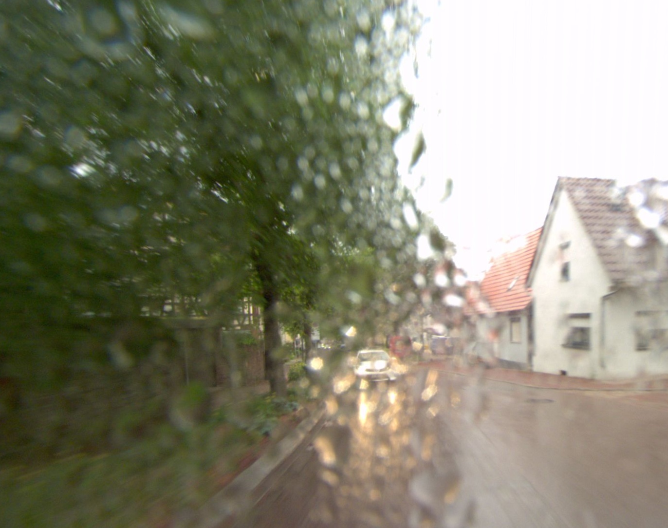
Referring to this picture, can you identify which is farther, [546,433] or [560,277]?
[560,277]

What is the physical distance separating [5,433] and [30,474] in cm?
105

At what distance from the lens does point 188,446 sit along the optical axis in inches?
238

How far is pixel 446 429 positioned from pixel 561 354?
9.41 metres

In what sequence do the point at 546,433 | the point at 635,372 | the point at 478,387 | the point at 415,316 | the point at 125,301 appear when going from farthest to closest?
the point at 415,316
the point at 478,387
the point at 635,372
the point at 125,301
the point at 546,433

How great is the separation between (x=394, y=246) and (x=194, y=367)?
41.0ft

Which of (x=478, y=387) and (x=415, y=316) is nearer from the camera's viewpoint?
(x=478, y=387)

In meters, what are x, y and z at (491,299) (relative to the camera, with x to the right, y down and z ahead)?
(9.31, 1.92, 24.85)

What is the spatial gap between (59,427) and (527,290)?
16.0 meters

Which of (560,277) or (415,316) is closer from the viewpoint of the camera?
(560,277)

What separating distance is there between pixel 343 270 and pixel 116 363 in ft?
20.8

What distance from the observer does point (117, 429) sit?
10.0 meters

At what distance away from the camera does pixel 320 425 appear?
31.5 feet

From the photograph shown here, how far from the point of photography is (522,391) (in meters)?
12.8

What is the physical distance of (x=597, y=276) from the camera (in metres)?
12.8

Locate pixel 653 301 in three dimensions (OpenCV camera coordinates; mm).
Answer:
(9850, 957, 11977)

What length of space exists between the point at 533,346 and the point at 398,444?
13258 millimetres

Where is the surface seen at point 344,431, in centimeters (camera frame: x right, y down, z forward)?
(25, 340, 880)

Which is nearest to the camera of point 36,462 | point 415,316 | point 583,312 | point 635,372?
point 36,462

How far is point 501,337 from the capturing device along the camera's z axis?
21.4 meters

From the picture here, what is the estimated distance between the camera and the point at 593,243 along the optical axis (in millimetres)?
12765

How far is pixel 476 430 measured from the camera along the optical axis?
25.0ft

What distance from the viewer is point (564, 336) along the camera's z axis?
14.7 metres
